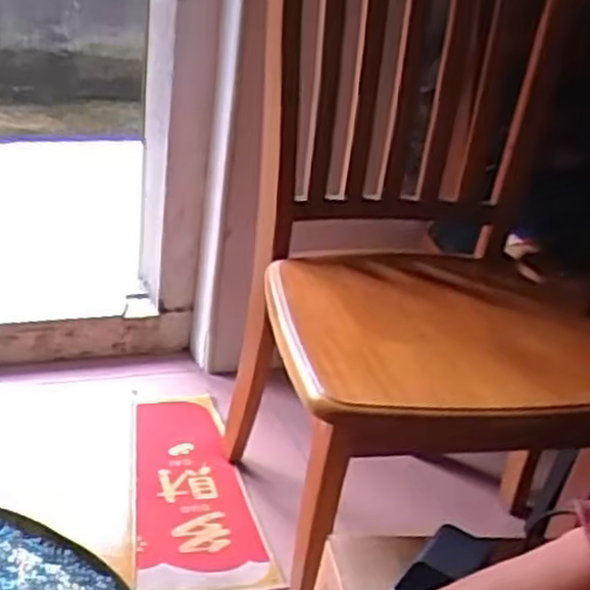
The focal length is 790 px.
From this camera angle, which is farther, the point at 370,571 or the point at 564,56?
the point at 564,56

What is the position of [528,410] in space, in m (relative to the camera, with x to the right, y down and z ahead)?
(0.238, 0.124, 0.846)

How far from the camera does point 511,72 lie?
123.1 centimetres

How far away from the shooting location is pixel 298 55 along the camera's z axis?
3.899 ft

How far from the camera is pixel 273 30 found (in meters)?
1.13

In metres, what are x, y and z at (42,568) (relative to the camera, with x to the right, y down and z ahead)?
(-0.147, 0.158, 0.428)

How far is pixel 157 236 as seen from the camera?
1.67 m

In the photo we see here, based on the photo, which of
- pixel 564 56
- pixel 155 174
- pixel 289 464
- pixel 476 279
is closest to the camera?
pixel 476 279

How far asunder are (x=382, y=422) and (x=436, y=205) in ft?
1.58

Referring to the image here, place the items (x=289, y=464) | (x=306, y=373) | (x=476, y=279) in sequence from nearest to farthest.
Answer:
(x=306, y=373)
(x=476, y=279)
(x=289, y=464)

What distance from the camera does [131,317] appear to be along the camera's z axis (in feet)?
5.42

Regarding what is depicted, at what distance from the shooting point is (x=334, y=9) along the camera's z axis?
3.774 feet

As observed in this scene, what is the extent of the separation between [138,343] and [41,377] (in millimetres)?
215

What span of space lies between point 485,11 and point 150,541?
0.87 meters

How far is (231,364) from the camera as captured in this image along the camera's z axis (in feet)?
5.25

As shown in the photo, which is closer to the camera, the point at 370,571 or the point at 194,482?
the point at 370,571

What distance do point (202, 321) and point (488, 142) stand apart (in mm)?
633

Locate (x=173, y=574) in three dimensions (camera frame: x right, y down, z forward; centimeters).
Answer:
(-17.9, 40.9, 109.8)

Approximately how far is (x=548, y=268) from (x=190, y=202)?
700mm

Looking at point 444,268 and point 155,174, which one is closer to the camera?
point 444,268

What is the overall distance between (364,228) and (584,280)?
34.7cm

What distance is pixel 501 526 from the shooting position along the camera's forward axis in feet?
4.61

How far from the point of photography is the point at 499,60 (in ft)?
3.98
